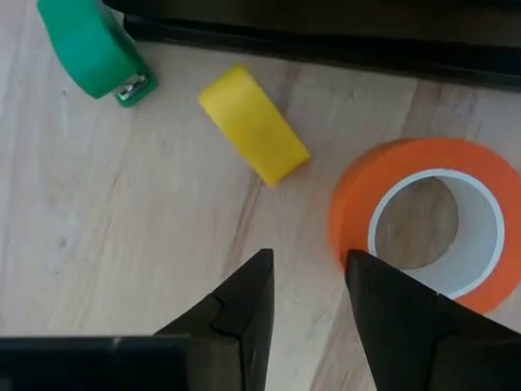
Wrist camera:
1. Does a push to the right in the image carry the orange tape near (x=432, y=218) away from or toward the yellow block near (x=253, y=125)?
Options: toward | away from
away from
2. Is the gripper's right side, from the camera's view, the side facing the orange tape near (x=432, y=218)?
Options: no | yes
yes
